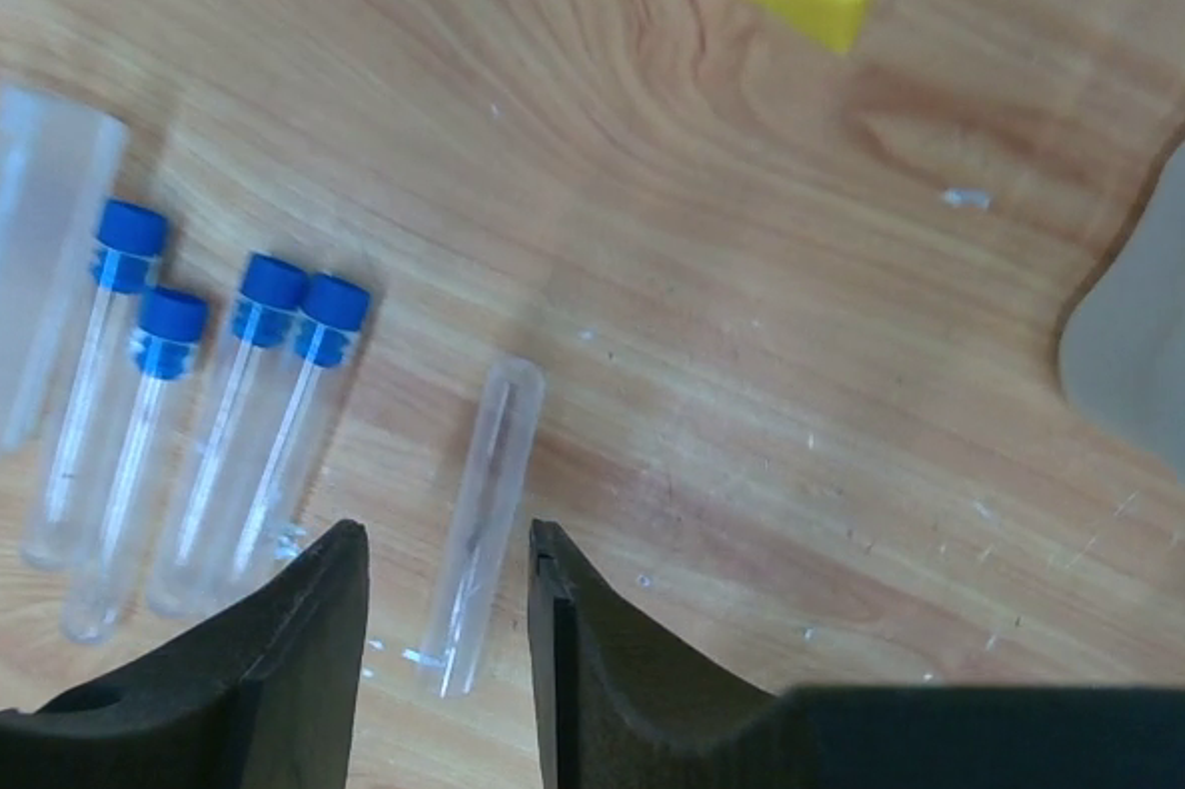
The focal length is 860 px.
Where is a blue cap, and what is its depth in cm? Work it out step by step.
Position in the image: (132, 226)
Edges: (103, 220), (165, 240)
Size in pixels = √((165 - 103)² + (240 - 220)²) = 65 px
Physical size ≈ 1.2 cm
Distance from the camera = focal length · physical size / size in pixels = 860 · 1.2 / 65 = 15.9 cm
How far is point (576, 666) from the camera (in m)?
0.087
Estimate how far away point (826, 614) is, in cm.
19.2
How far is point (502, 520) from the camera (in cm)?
19.1
